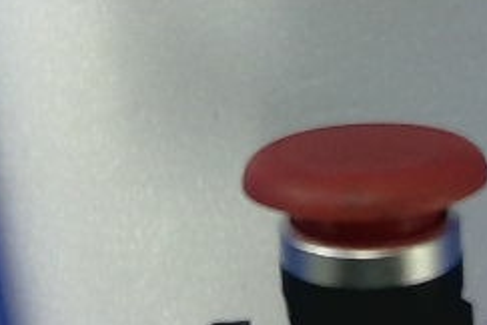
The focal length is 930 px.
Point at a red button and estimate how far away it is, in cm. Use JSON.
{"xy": [355, 185], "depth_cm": 13.4}
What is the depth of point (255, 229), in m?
0.238
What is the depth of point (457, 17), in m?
0.233
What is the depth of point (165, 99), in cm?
23.5
